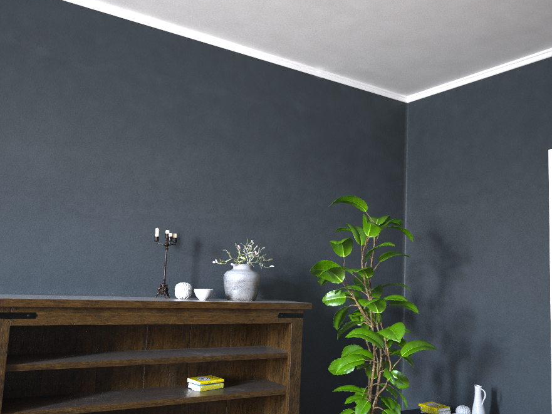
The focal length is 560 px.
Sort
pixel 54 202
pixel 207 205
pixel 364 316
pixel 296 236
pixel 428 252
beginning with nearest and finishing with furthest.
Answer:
pixel 54 202 < pixel 364 316 < pixel 207 205 < pixel 296 236 < pixel 428 252

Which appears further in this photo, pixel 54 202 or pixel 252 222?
pixel 252 222

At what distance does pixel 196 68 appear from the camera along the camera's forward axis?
388 centimetres

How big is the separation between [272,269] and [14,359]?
1.80m

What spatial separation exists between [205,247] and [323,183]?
1.14 metres

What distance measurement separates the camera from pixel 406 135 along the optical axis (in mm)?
4953

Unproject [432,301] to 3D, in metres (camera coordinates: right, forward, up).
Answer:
(1.28, 4.51, -0.77)

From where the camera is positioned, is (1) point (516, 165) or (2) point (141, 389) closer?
(2) point (141, 389)

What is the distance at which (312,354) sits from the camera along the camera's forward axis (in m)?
4.21

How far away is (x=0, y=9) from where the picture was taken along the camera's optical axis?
3.24 m

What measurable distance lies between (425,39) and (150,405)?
9.61ft

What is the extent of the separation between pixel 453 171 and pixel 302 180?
4.11ft

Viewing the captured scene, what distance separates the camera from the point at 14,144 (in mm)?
3215

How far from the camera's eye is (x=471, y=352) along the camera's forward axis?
163 inches

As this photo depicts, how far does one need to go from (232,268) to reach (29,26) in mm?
1967

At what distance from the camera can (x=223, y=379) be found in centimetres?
353

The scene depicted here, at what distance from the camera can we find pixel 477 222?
4218 millimetres

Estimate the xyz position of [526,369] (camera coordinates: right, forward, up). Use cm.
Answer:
(171, 375, -111)

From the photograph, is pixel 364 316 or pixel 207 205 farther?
pixel 207 205

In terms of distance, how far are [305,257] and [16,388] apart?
6.92 feet

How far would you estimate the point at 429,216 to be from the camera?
463 centimetres

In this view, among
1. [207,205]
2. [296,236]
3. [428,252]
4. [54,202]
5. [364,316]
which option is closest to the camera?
[54,202]

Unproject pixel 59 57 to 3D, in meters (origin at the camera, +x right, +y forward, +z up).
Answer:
(-1.31, 3.39, 0.90)
